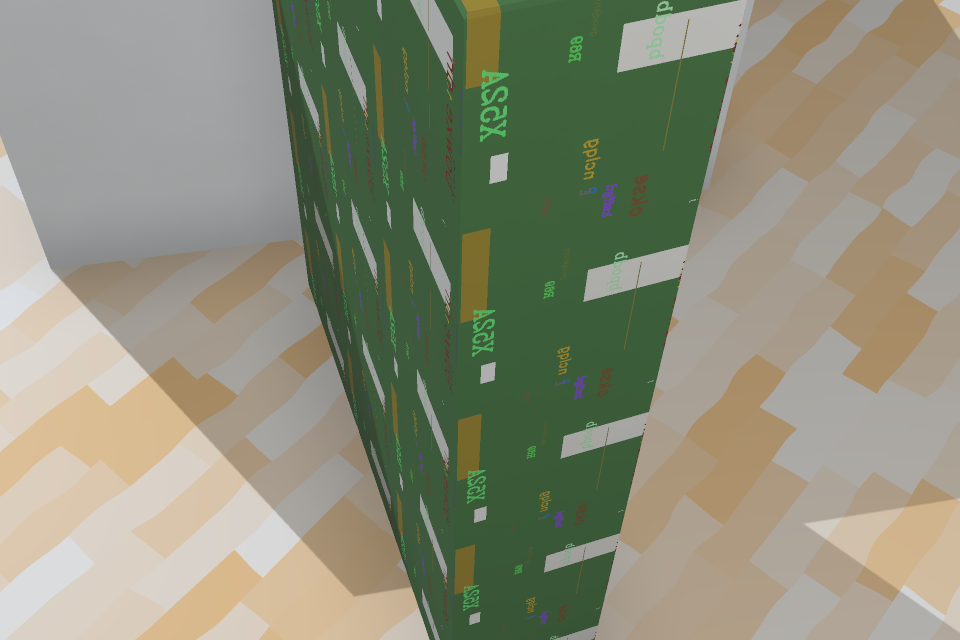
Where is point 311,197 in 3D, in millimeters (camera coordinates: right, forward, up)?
(-61, 448, 45)

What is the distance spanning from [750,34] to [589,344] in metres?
0.419

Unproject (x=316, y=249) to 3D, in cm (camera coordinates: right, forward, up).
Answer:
(-6.3, 47.3, 2.7)

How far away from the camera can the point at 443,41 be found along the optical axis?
212 mm

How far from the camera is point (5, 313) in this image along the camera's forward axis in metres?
0.522

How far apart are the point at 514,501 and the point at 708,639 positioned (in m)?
0.150

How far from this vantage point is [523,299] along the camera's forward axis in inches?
10.18

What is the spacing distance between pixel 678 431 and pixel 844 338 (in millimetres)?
90

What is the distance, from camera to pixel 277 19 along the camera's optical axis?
0.416 m

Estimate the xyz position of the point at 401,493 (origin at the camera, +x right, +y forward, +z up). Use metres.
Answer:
(-0.026, 0.411, -0.058)

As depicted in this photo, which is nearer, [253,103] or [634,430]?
[634,430]

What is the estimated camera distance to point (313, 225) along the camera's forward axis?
46.3 cm

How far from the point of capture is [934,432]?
1.629 feet

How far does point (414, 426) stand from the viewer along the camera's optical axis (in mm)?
348

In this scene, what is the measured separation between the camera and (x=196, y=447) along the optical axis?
0.483 m

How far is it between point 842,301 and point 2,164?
389 millimetres

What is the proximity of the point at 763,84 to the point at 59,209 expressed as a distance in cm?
34.7

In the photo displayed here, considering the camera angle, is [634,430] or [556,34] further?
[634,430]

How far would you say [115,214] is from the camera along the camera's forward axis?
0.519 m

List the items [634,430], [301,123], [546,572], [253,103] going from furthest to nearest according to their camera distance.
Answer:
[253,103] > [301,123] > [546,572] > [634,430]

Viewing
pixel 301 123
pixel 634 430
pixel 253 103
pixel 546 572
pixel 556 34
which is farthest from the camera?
pixel 253 103

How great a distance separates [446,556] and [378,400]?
0.245ft
